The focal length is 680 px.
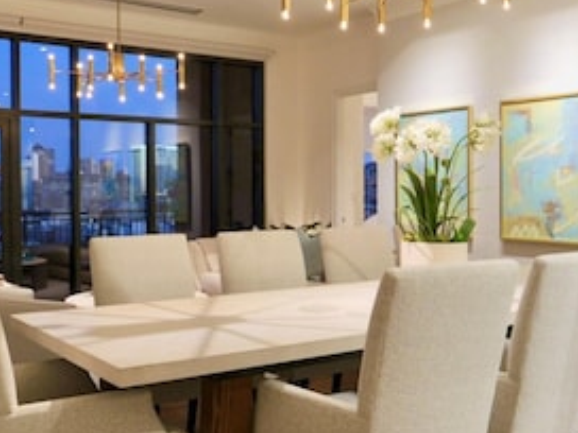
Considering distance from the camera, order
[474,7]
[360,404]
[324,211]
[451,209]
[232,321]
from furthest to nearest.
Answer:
[324,211] → [474,7] → [451,209] → [232,321] → [360,404]

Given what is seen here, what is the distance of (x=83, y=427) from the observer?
1.87 meters

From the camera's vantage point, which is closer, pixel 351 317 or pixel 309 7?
pixel 351 317

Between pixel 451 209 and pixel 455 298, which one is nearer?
pixel 455 298

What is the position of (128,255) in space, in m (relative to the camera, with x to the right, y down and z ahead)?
(-0.77, 0.19, 3.20)

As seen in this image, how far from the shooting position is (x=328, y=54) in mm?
8154

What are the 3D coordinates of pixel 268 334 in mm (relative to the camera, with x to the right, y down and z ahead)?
(-74, 389, 2268)

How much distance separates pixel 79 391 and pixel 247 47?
617cm

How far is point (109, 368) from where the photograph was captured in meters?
1.80

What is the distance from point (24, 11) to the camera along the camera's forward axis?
6345mm

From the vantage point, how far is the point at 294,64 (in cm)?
845

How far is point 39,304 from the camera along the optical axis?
3.30 metres

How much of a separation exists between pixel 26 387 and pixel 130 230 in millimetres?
5264

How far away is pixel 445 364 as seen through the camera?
1.95m

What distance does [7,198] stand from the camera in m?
6.45

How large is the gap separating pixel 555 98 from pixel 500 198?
936mm

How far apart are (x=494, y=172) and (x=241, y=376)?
4.69m

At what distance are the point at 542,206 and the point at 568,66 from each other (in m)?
1.13

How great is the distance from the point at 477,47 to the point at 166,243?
4.13 metres

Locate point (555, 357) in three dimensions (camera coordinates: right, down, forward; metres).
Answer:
(0.83, 0.45, 2.31)

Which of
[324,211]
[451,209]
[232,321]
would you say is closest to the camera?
[232,321]

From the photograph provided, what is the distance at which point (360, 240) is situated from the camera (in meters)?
4.08
